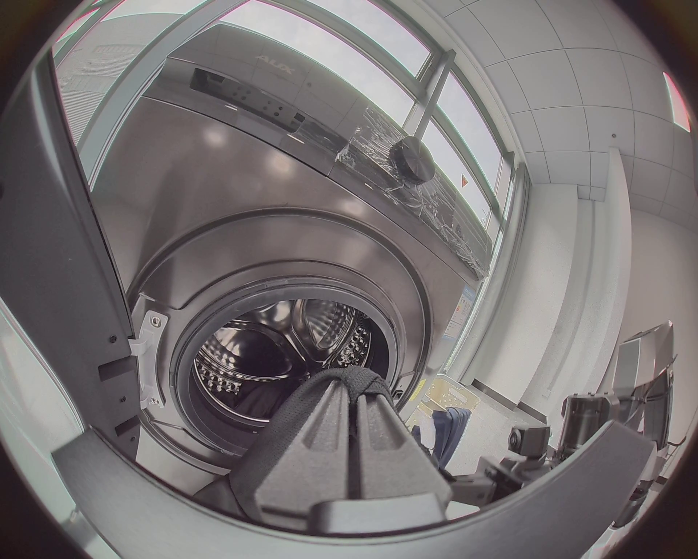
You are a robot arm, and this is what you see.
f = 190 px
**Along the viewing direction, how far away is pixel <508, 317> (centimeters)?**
169.4 cm

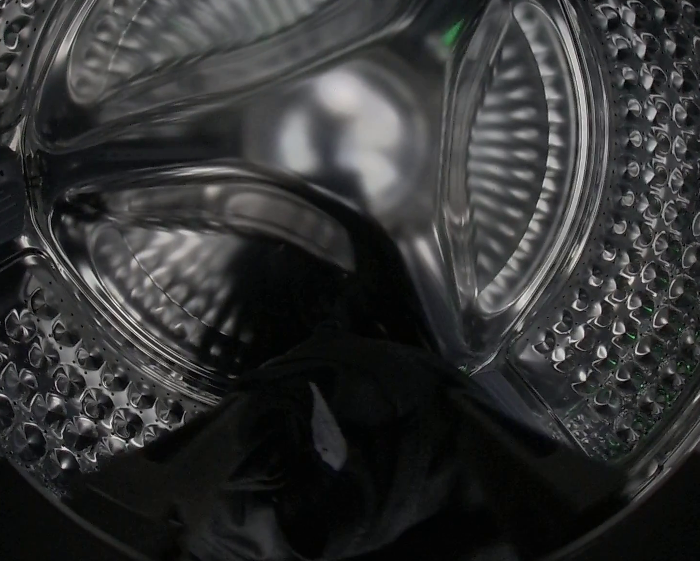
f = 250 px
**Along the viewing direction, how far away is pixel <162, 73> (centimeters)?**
9.0 cm

